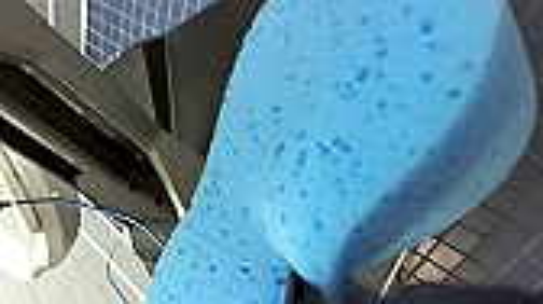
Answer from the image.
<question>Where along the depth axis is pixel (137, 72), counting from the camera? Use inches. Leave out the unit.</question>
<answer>19.2</answer>
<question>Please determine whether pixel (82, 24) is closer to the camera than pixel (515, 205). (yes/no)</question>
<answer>No.</answer>
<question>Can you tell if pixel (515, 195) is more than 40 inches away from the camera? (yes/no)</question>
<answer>No.</answer>
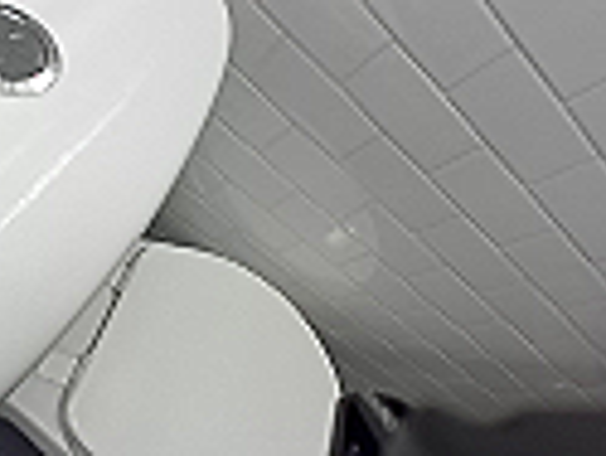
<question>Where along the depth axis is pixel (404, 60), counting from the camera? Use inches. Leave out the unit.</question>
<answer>17.6</answer>
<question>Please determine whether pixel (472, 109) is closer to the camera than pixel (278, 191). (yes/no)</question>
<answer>Yes.</answer>
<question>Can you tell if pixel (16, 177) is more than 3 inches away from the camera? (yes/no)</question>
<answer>Yes.</answer>
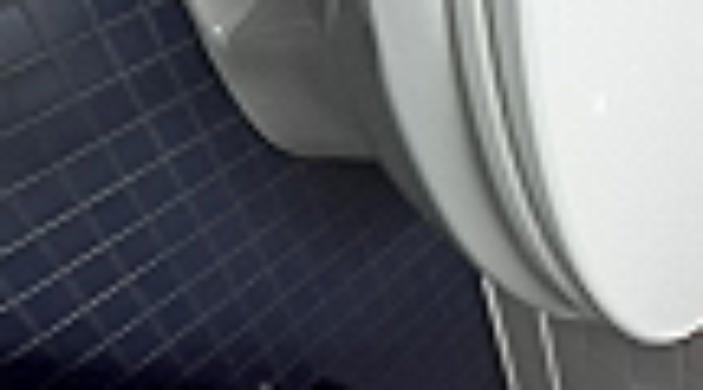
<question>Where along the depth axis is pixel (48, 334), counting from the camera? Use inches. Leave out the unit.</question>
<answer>23.3</answer>
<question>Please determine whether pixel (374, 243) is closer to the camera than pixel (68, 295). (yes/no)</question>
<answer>No.</answer>
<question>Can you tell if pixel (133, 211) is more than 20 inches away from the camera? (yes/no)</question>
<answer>Yes.</answer>
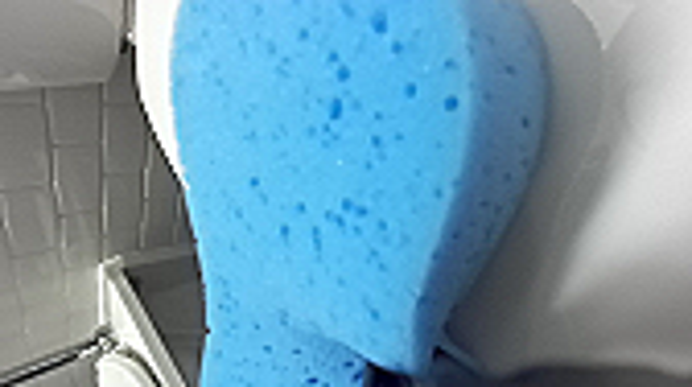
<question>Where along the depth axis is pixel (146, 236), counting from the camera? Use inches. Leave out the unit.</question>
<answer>34.9</answer>
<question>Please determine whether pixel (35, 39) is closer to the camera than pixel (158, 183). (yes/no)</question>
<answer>Yes.</answer>
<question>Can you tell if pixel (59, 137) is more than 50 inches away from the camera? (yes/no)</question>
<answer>No.</answer>
